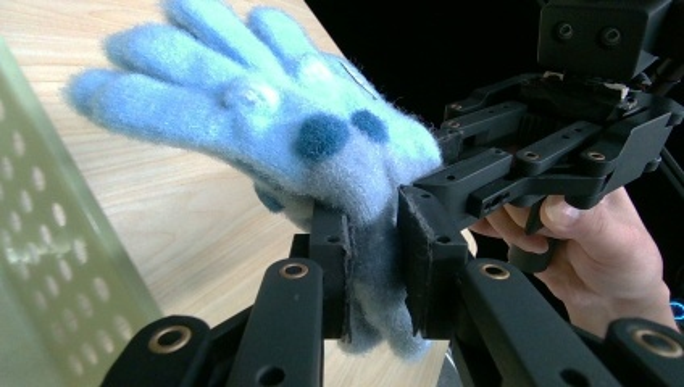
<question>For this image, determine the depth of point [433, 278]. Reply in plain English.</question>
<answer>The range from the camera to point [433, 278] is 72mm.</answer>
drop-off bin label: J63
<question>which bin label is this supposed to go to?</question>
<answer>it should go to bin J63.</answer>
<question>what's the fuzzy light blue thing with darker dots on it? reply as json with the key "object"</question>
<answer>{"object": "glove"}</answer>
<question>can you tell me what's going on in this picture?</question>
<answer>black gripper jaws are pinching a fuzzy blue glove over a light wood surface, with a pale green holed basket on the left and someone's hand holding another black gripper on the right.</answer>
